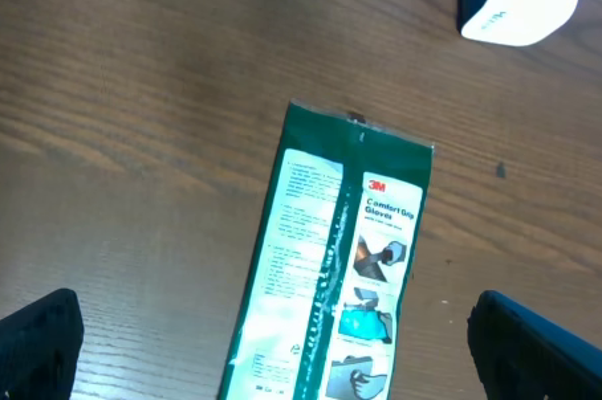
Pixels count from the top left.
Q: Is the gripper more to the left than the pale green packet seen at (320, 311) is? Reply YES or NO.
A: YES
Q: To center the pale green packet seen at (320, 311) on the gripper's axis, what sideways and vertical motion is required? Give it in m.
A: right: 0.038 metres; down: 0.187 metres
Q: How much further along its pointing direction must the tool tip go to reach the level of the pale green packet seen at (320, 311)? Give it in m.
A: 0.186 metres
